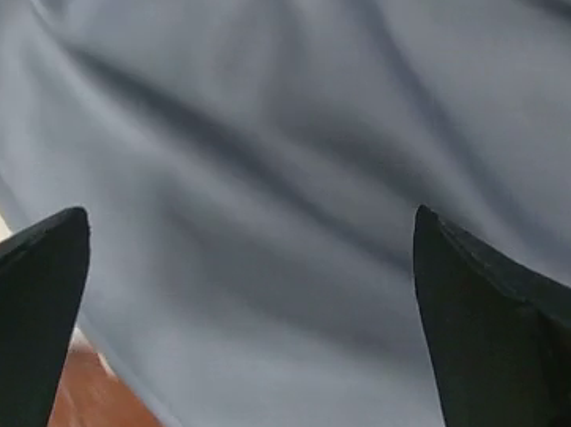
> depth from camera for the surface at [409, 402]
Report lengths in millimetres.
223 mm
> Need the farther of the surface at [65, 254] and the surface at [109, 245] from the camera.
the surface at [109, 245]
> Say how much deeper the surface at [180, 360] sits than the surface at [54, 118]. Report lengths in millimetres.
29 mm
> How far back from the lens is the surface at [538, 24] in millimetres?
184 mm
